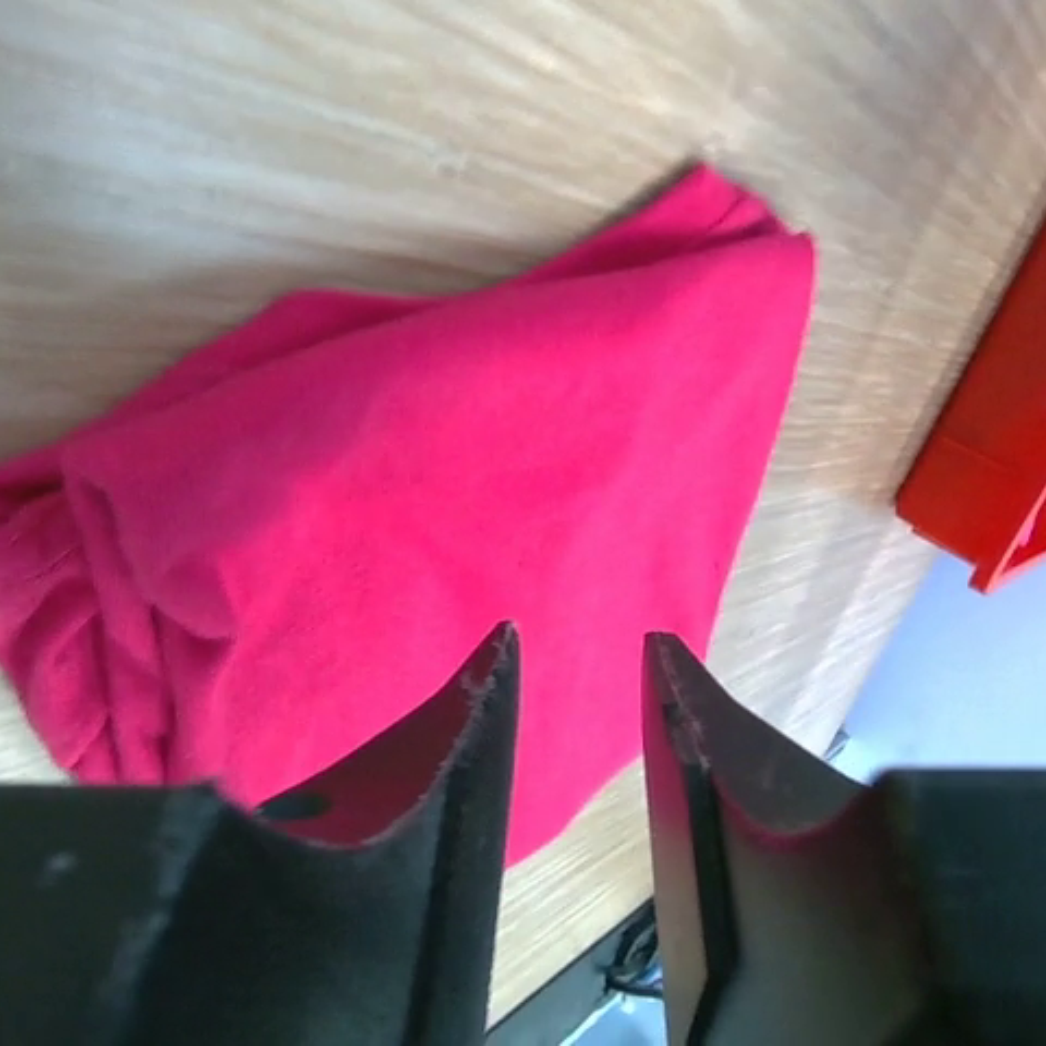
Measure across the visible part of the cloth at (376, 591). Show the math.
Actual size ≈ 22.6 cm
Edges: (67, 767), (796, 355)
Size in pixels = √((796 - 67)² + (767 - 355)²) = 837 px
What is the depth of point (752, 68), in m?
0.222
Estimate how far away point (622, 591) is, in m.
0.274
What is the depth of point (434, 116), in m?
0.158
